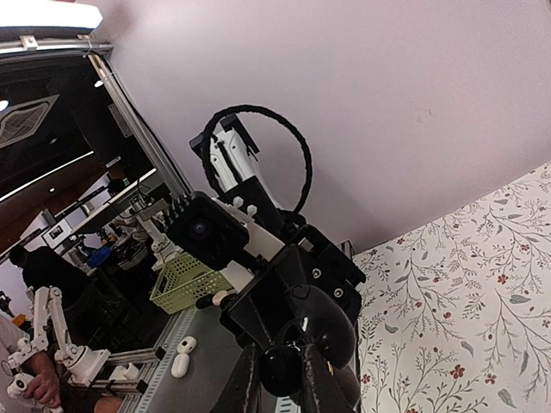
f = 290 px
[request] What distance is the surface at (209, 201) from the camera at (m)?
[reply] 0.176
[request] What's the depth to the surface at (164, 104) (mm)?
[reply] 620
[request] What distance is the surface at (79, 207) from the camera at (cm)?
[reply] 336.7
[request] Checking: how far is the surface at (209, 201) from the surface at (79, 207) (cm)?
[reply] 413.3
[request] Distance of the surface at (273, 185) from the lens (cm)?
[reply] 65.4
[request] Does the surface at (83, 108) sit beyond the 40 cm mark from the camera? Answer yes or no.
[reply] Yes.
